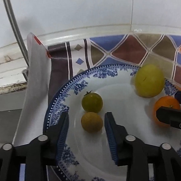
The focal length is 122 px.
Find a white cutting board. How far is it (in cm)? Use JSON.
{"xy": [37, 88], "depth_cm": 17.0}
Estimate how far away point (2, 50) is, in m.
0.238
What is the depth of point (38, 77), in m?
0.181
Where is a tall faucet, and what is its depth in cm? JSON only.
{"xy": [8, 9], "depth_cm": 11.1}
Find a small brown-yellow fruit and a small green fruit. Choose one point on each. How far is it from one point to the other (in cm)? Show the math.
Small brown-yellow fruit: at (91, 122), depth: about 13.9 cm
Small green fruit: at (92, 102), depth: about 15.7 cm
Difference in the image plane: about 2.0 cm
Depth difference = 15.7 - 13.9 = 1.8 cm
Total distance = sqrt(difference in the image plane^2 + depth difference^2) = sqrt(2.0^2 + 1.8^2) = 2.7 cm
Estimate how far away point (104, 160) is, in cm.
12.0
